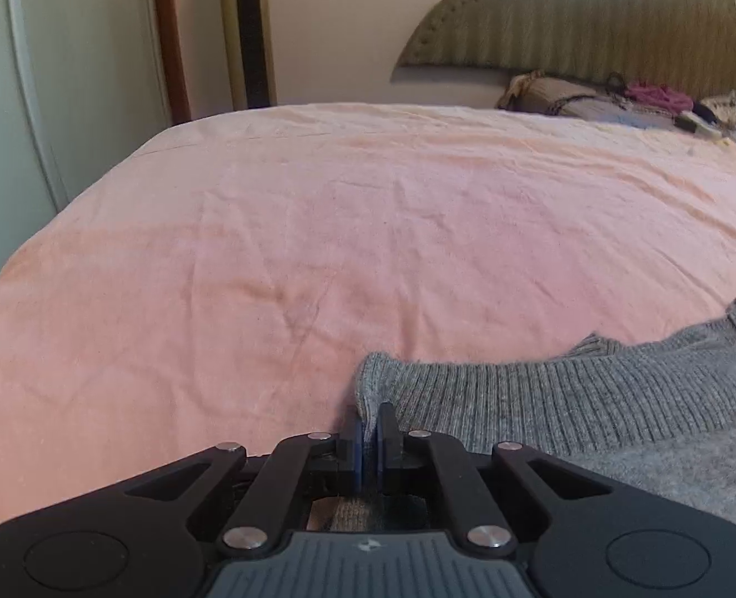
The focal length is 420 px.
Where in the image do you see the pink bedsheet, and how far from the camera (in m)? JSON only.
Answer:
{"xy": [374, 235], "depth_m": 0.281}

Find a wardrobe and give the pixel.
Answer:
(40, 85)

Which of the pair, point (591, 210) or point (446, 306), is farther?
point (591, 210)

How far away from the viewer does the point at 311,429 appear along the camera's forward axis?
0.538ft

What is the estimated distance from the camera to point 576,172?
389 mm

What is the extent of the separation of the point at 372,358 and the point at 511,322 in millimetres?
80

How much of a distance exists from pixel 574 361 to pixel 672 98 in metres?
1.51

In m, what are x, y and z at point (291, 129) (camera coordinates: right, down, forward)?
(-0.094, -0.213, 0.489)

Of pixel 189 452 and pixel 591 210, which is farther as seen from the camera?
pixel 591 210

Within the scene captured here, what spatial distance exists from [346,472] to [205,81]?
1.40 metres

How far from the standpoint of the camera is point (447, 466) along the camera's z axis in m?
0.09

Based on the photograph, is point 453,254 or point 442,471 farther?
point 453,254

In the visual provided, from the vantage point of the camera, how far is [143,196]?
350mm

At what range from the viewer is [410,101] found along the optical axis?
1264 millimetres

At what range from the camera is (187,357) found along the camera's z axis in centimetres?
19.4

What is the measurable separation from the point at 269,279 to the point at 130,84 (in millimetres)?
1055

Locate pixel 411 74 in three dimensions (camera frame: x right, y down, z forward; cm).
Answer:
(13.8, -72.0, 120.4)

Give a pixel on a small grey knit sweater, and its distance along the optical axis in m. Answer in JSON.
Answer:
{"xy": [624, 413], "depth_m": 0.139}

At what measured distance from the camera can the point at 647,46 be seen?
1.07 m

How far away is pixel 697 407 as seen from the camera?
13.2cm
